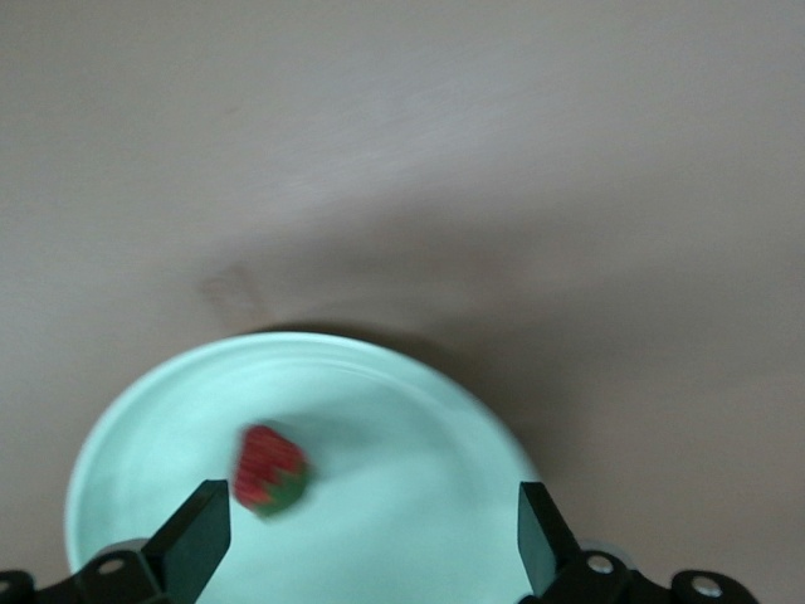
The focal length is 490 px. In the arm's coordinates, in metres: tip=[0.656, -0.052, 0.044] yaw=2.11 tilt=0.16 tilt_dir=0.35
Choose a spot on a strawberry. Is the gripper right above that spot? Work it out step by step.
Strawberry: at (271, 468)
Spot straight below the gripper: (385, 425)
Offset right in the picture ≈ -0.044 m
Offset up in the picture ≈ -0.007 m
Picture right, in the arm's axes = (cos(yaw), sin(yaw)) = (cos(2.11), sin(2.11)) = (-0.513, 0.858)
Picture up, in the arm's axes = (-sin(yaw), cos(yaw)) = (-0.858, -0.513)
Move = offset right × picture right + offset up × picture up = -0.044 × (-0.513, 0.858) + (-0.007) × (-0.858, -0.513) = (0.029, -0.034) m
New position = tip + move = (0.656, -0.052) + (0.029, -0.034) = (0.685, -0.086) m
Length of the move = √(0.029² + (-0.034)²) = 0.045 m
Lined up (within 0.02 m)? 0.045 ≥ 0.02, so no
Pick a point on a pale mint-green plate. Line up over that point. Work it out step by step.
Pale mint-green plate: at (415, 427)
Spot straight below the gripper: (385, 425)
Offset right in the picture ≈ 0.013 m
Offset up in the picture ≈ 0.000 m
Picture right, in the arm's axes = (cos(yaw), sin(yaw)) = (cos(2.11), sin(2.11)) = (-0.513, 0.858)
Picture up, in the arm's axes = (-sin(yaw), cos(yaw)) = (-0.858, -0.513)
Move = offset right × picture right + offset up × picture up = 0.013 × (-0.513, 0.858) + 0.000 × (-0.858, -0.513) = (-0.007, 0.011) m
New position = tip + move = (0.656, -0.052) + (-0.007, 0.011) = (0.649, -0.041) m
Length of the move = √((-0.007)² + 0.011²) = 0.013 m
Already lined up (within 0.02 m)? 0.013 < 0.02, so yes
